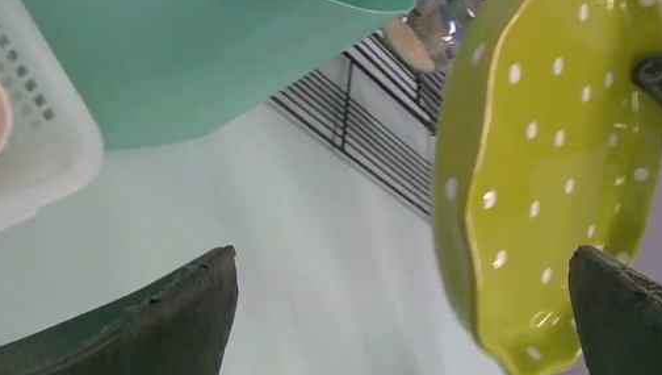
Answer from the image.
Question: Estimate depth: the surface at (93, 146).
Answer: ~0.374 m

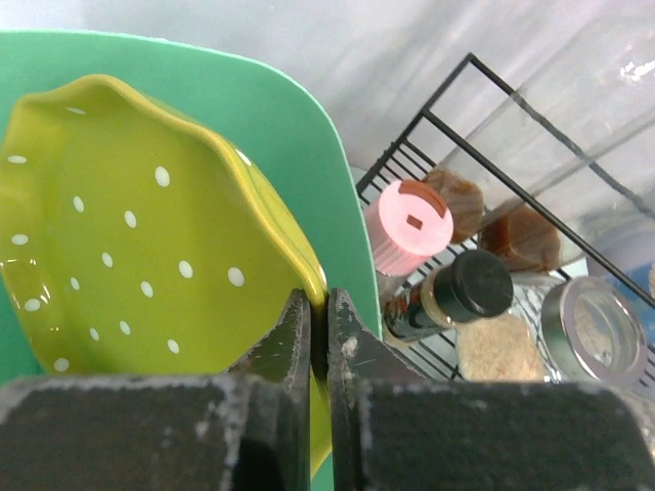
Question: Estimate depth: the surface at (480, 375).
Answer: ~0.324 m

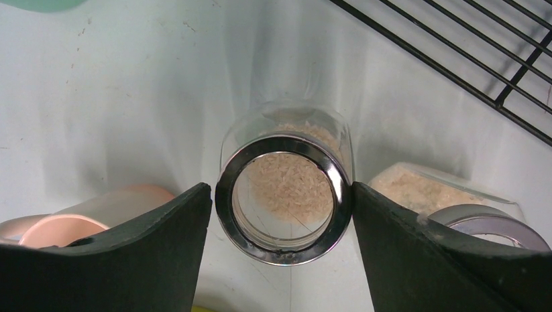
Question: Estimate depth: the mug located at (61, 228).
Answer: ~0.192 m

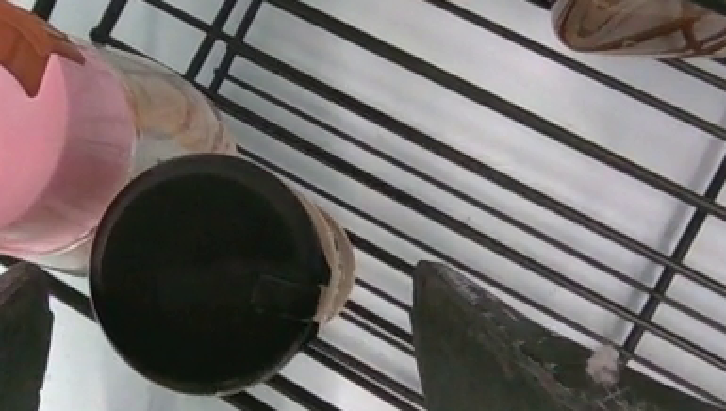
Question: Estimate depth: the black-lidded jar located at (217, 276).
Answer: ~0.133 m

